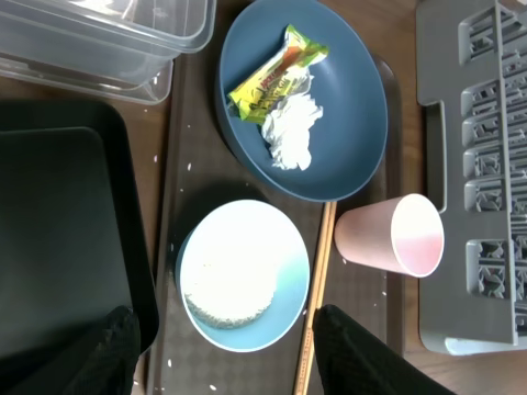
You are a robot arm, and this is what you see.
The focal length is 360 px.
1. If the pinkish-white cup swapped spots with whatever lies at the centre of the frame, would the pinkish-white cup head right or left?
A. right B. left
B
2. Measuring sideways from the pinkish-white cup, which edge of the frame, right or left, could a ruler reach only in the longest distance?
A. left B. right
A
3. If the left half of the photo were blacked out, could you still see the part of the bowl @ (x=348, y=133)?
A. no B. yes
B
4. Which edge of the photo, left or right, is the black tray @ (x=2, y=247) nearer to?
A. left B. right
A
